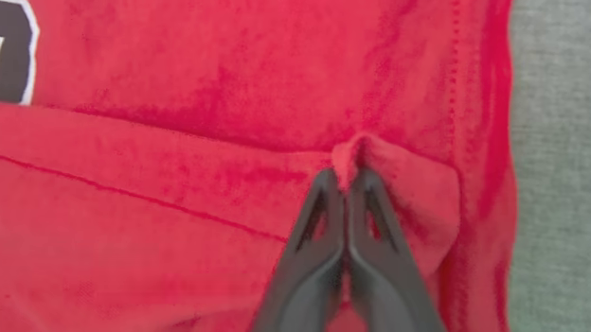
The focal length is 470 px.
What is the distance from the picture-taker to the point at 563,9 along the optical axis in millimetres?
109

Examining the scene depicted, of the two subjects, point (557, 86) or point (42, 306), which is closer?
point (557, 86)

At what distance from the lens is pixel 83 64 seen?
0.465 ft

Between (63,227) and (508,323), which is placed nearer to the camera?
(508,323)

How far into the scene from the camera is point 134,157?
13.0 cm

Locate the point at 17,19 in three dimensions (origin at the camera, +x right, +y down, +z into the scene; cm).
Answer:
(-8.7, -4.6, 15.1)

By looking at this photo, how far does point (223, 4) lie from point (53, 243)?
0.082 metres

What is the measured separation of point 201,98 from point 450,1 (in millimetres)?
72

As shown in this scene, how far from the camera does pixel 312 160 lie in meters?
0.115

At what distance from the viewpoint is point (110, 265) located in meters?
0.132

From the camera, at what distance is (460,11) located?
11.2 cm

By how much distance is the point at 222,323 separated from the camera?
0.124 metres

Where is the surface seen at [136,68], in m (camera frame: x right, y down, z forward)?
(-0.045, -0.028, 0.137)

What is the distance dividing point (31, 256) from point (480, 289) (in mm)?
125

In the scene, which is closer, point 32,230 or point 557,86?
point 557,86

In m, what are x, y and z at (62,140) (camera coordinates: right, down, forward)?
(-0.066, -0.007, 0.137)

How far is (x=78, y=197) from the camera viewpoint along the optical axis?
13.6 centimetres

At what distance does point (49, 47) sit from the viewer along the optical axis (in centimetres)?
14.6

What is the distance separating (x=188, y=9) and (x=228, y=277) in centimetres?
7.5

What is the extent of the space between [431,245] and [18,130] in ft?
0.401

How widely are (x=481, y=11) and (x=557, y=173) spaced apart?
0.044m
